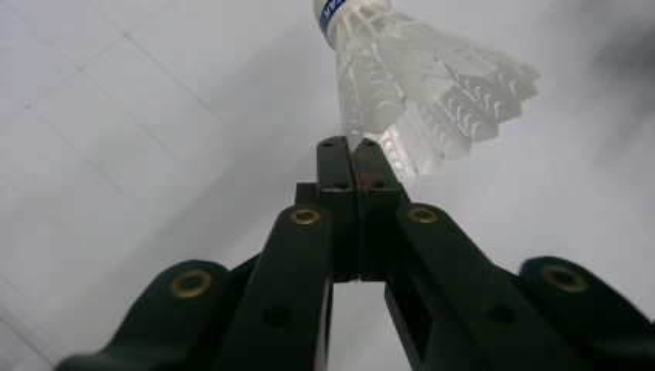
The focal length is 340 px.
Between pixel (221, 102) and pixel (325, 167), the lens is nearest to pixel (325, 167).
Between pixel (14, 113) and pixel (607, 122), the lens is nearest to pixel (14, 113).
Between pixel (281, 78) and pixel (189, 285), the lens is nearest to pixel (189, 285).
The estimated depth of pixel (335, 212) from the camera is 8.9 centimetres.
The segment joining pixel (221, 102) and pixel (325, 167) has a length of 10.8 centimetres.
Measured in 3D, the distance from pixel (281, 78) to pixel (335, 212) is 12.8 centimetres.
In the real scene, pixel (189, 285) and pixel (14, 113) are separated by 17.1 centimetres, point to point.
